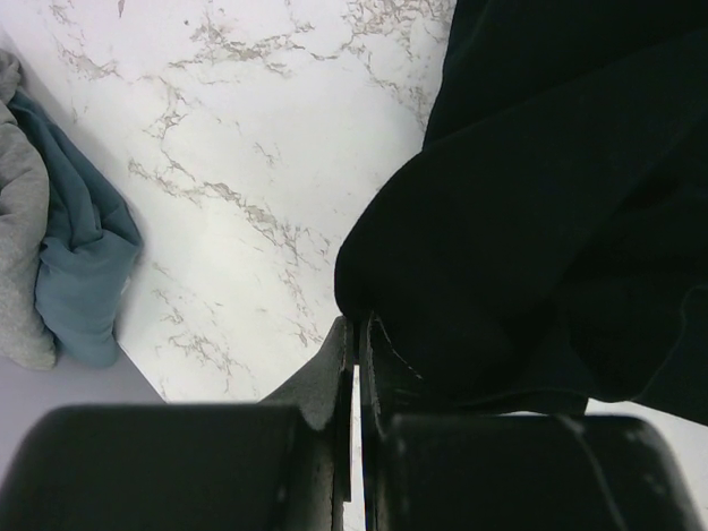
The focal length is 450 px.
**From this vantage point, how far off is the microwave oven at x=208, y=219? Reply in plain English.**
I can't tell, because I don't see any microwave oven.

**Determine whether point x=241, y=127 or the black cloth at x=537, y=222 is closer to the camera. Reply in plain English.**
the black cloth at x=537, y=222

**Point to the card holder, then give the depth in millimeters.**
I don't see the card holder anywhere in the frame.

